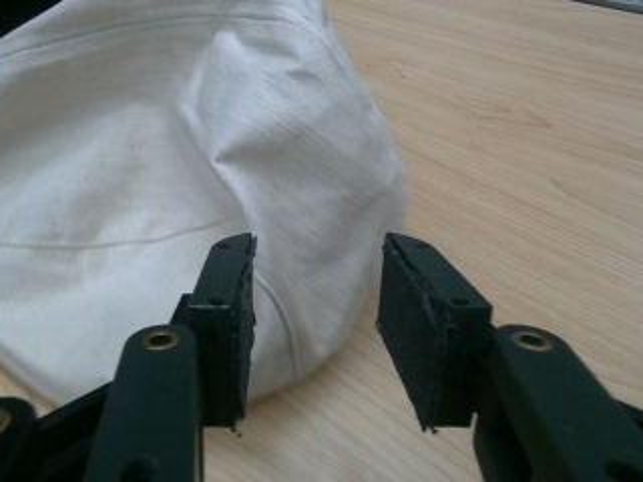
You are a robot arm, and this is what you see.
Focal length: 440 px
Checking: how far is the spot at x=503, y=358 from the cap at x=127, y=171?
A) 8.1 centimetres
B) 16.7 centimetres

B

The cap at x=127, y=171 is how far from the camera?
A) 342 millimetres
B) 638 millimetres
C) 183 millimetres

C

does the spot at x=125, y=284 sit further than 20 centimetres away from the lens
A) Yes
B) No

B

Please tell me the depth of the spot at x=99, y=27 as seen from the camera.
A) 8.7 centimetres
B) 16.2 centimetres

B

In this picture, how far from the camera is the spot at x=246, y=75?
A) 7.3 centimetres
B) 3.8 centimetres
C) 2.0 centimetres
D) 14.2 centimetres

D

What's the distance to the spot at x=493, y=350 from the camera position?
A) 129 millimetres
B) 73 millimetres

B

